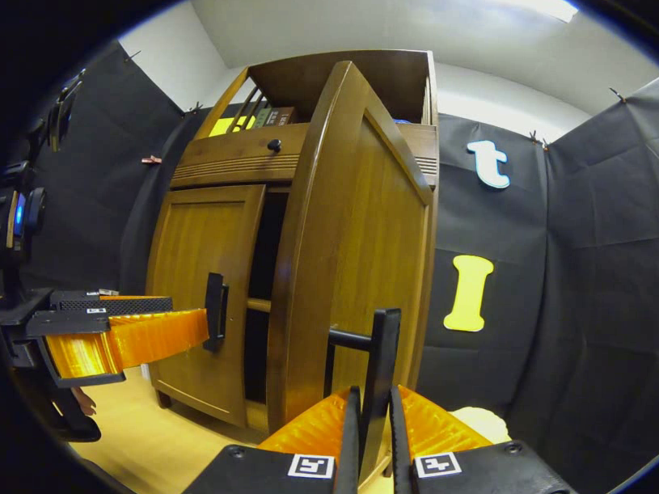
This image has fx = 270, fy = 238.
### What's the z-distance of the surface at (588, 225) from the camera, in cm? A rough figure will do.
That's 58 centimetres.

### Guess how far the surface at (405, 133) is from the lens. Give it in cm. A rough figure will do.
I'd say 40 centimetres.

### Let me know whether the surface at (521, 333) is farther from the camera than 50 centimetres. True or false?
true

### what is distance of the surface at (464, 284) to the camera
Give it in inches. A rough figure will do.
It's about 34 inches away.

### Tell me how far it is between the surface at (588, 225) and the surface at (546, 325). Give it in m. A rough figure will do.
~0.48 metres

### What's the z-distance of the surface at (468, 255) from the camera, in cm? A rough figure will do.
That's 87 centimetres.

